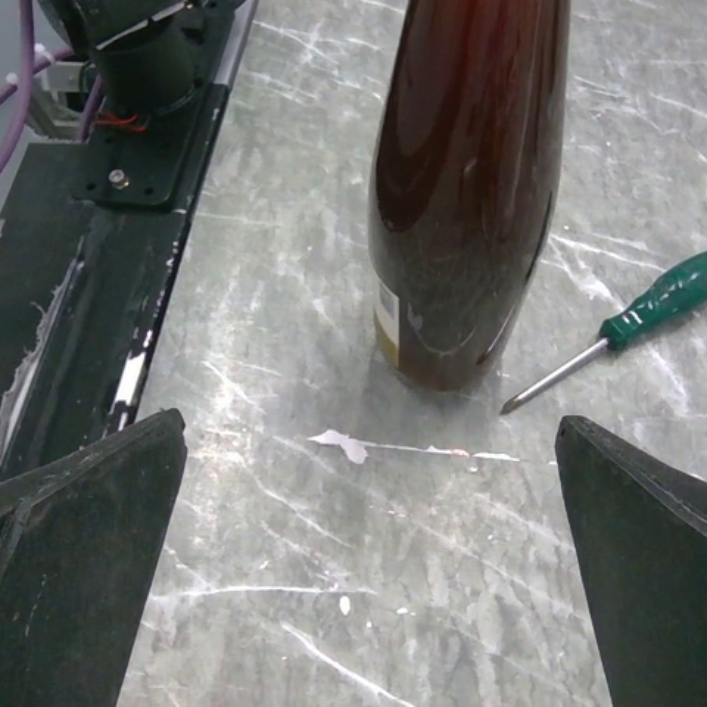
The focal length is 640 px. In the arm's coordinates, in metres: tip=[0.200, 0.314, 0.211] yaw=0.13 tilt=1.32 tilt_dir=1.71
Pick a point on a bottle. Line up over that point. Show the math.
Bottle: pixel (469, 140)
Where the gripper would land: (389, 555)
Gap right in the image ≈ 0.029 m
Gap up in the image ≈ 0.095 m
Image right, in the arm's axes = (cos(yaw), sin(yaw)) = (cos(0.13), sin(0.13)) = (0.992, 0.130)
Image up, in the arm's axes = (-sin(yaw), cos(yaw)) = (-0.130, 0.992)
Move = gap right × image right + gap up × image up = 0.029 × (0.992, 0.130) + 0.095 × (-0.130, 0.992) = (0.016, 0.098) m
Goal = tip + move = (0.200, 0.314) + (0.016, 0.098) = (0.216, 0.412) m
Length of the move = √(0.016² + 0.098²) = 0.099 m
Lined up to begin with (within 0.02 m)? 0.099 ≥ 0.02, so no
